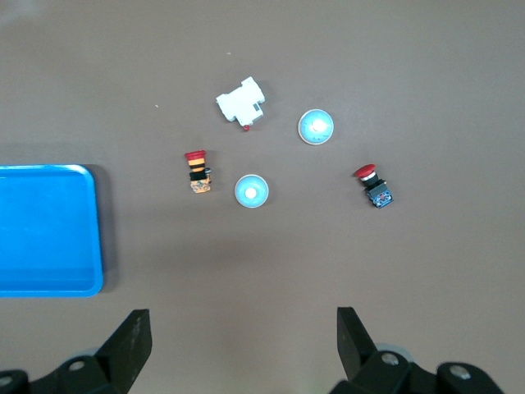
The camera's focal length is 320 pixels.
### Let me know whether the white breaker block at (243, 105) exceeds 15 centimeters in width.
no

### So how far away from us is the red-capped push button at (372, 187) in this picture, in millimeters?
About 579 millimeters from the camera.

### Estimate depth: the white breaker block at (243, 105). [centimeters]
Roughly 56.2 centimeters.

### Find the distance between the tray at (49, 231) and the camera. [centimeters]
64.1 centimeters, roughly.

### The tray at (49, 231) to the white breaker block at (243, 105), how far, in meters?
The distance is about 0.470 meters.

